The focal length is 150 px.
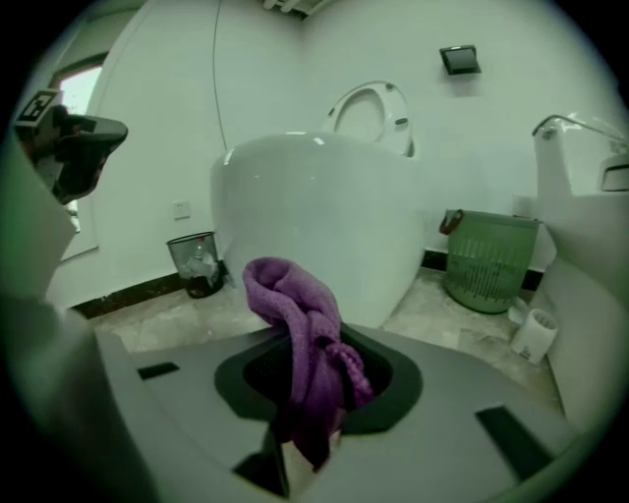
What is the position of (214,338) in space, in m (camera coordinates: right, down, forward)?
(-0.308, 0.259, 0.349)

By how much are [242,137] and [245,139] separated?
2.6 centimetres

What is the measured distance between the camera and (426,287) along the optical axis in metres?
0.519

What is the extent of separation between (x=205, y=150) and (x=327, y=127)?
0.665 m

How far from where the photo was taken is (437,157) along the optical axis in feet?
1.678

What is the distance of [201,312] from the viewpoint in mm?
461

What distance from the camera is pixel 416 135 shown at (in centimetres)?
31.2

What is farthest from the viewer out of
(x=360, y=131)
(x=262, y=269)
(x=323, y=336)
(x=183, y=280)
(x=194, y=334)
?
(x=183, y=280)

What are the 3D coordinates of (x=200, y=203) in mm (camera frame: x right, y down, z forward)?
(-643, -255, 659)

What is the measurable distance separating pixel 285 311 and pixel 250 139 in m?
1.063

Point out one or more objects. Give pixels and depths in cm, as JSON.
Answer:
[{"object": "purple cloth", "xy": [304, 343], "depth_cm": 7.8}]

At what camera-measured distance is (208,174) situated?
25.74 inches

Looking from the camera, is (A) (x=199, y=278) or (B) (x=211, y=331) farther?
(A) (x=199, y=278)

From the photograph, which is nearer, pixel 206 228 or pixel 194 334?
pixel 194 334

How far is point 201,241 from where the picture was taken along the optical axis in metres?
0.646

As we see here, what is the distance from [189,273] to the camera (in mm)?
520

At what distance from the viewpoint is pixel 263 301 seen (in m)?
0.095

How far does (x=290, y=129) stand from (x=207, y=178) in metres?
0.677
